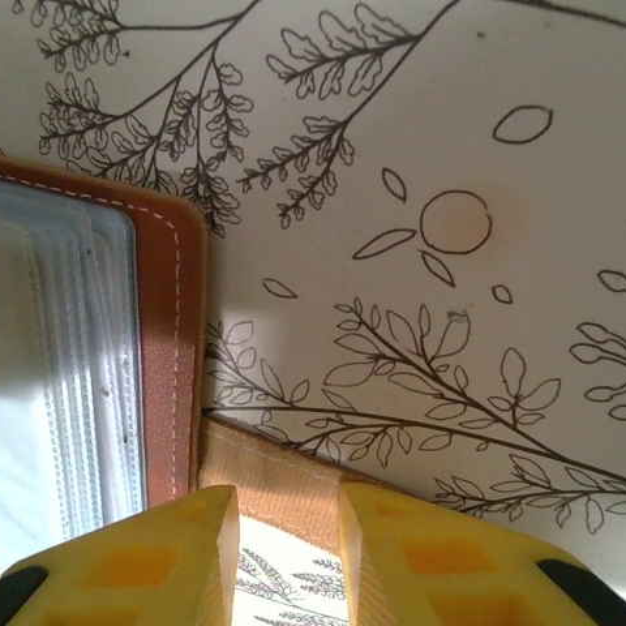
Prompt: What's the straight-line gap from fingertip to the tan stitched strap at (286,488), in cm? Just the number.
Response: 0.3

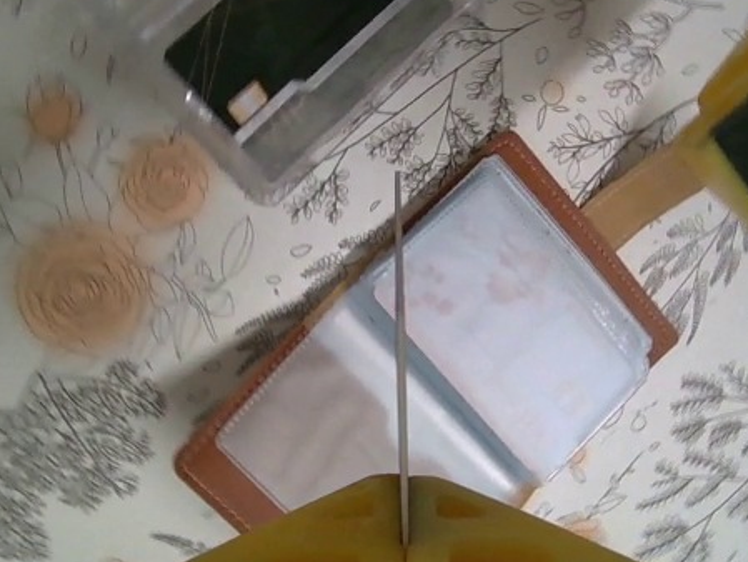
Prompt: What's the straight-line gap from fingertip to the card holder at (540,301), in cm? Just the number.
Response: 14.0

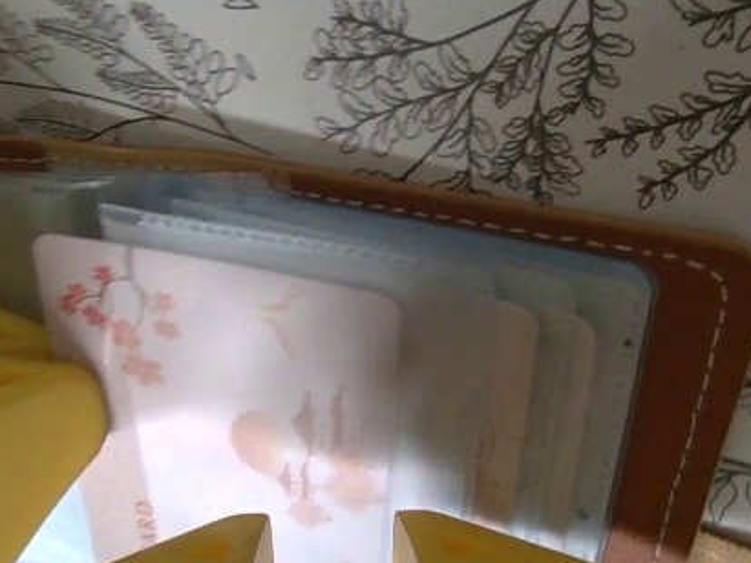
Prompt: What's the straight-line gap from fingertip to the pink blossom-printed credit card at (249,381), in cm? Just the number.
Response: 2.6

